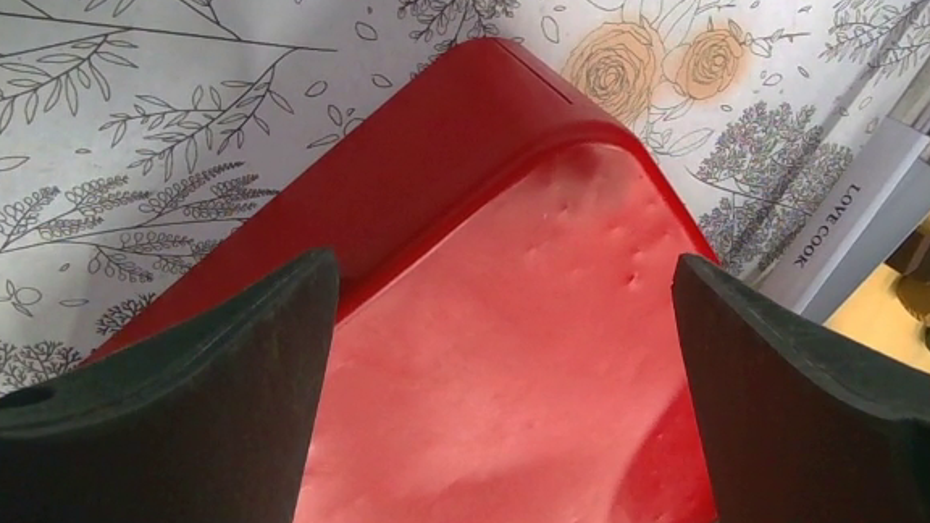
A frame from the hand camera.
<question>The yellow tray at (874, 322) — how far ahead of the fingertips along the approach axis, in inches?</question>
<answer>4.1 in</answer>
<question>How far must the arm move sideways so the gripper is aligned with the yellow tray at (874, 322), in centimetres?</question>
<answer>20.1 cm right</answer>
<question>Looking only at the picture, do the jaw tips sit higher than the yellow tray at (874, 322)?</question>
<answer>yes</answer>
